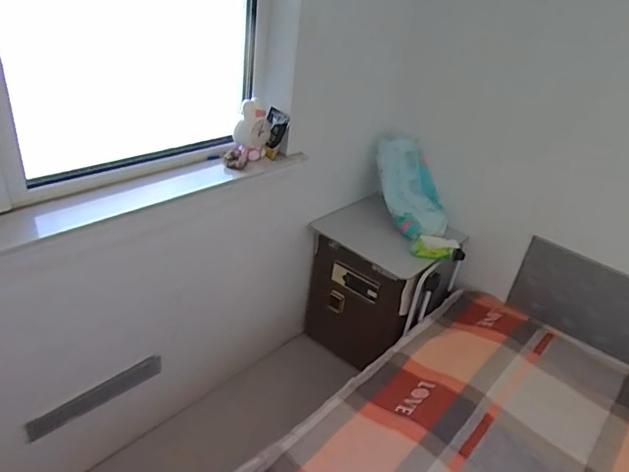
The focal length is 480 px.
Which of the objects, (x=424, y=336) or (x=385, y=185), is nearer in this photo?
(x=424, y=336)

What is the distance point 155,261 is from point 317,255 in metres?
0.726

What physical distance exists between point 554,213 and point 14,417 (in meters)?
1.903

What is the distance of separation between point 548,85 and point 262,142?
108.4 cm

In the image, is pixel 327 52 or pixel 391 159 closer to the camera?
pixel 327 52

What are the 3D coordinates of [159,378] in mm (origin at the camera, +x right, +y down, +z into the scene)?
(-498, 460, 1540)

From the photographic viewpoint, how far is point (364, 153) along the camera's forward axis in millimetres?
1852

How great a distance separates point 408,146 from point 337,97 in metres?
0.394

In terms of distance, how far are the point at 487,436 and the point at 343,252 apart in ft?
2.669

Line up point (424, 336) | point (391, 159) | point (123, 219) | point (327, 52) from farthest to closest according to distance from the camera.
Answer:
point (391, 159), point (424, 336), point (327, 52), point (123, 219)

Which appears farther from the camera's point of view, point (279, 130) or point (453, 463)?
point (279, 130)

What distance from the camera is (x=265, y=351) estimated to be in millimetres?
1886

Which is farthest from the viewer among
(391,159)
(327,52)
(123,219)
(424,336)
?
(391,159)

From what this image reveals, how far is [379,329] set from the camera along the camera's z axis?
6.071 feet

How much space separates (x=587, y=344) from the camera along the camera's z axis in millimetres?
1763

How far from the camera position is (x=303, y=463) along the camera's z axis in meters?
1.236

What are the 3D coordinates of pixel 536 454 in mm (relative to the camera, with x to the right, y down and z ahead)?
(594, 587, 1291)

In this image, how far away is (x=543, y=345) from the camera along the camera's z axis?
163.6cm

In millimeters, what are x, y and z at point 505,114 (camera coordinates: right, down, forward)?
(726, -461, 1816)

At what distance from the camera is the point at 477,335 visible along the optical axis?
5.649 feet

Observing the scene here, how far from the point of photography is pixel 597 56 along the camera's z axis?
167.0 cm

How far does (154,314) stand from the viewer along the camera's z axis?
4.716 ft

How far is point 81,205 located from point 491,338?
55.15 inches
